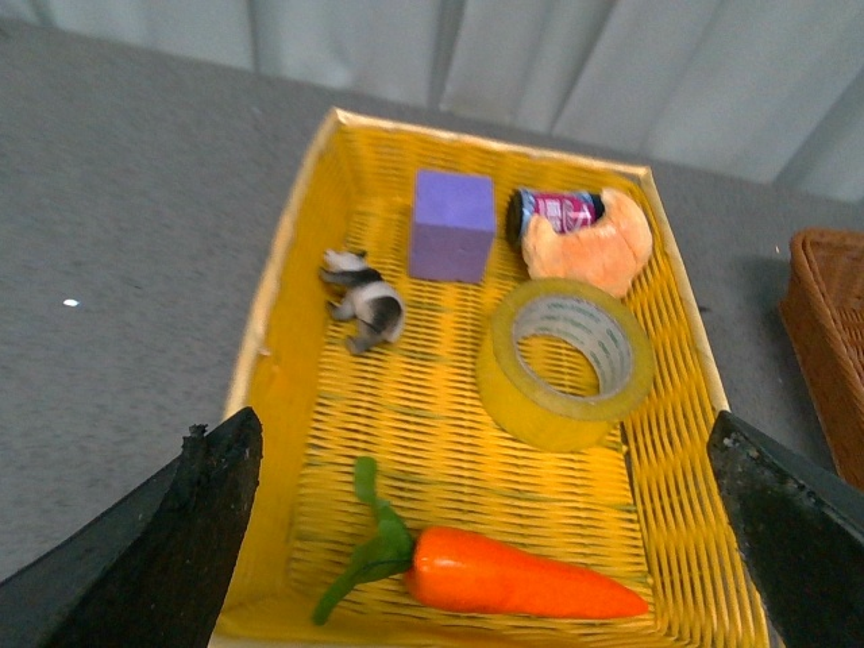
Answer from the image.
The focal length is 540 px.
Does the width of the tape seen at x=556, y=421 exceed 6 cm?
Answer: yes
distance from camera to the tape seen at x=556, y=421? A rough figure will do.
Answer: 32 cm
